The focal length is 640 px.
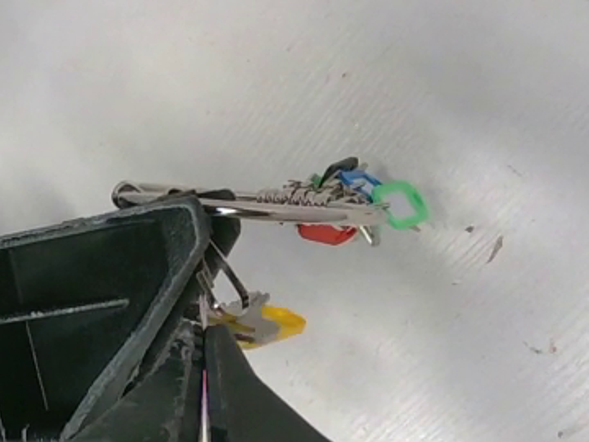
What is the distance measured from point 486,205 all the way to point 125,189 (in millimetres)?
212

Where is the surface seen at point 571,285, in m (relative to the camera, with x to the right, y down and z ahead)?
(0.136, 0.033, 0.332)

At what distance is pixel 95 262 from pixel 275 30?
0.255 m

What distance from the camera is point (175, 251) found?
0.527 ft

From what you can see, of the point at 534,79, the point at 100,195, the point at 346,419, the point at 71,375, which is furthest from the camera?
the point at 100,195

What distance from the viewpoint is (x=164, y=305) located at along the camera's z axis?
163 mm

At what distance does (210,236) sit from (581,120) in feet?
0.781

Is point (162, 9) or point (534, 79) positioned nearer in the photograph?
point (534, 79)

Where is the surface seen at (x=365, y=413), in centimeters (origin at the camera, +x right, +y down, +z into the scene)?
(4.0, 11.0, 36.6)

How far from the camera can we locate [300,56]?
38.3 cm

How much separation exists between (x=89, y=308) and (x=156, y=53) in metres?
0.283

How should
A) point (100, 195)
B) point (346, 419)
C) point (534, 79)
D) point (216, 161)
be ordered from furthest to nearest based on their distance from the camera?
point (100, 195), point (216, 161), point (346, 419), point (534, 79)

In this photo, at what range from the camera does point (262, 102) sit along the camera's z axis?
391 mm

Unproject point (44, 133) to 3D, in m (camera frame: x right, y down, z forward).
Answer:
(-0.182, -0.064, 0.451)

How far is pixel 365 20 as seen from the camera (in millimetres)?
370

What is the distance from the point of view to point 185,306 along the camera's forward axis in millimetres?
168

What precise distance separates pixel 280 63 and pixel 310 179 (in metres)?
0.072

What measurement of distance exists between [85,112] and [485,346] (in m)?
0.299

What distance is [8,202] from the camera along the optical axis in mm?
462

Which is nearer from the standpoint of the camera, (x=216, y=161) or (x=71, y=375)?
(x=71, y=375)

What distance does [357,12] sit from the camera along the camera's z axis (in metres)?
0.372

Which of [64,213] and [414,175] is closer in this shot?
[414,175]

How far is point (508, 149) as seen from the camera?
0.344 m
